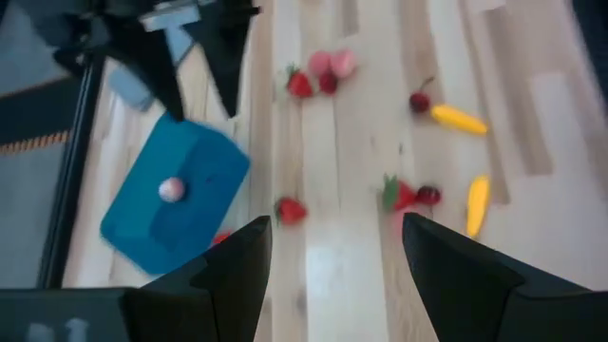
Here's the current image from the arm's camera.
Operator: Suppose a caption reads 'the pink round fruit at [172, 189] appears on the right side of the strawberry at [290, 210]'. Is the caption correct?
Robot: No
Operator: To carry something from the pink round fruit at [172, 189] over to the strawberry at [290, 210], which direction in the camera image does the arm travel, left or right?
Robot: Right
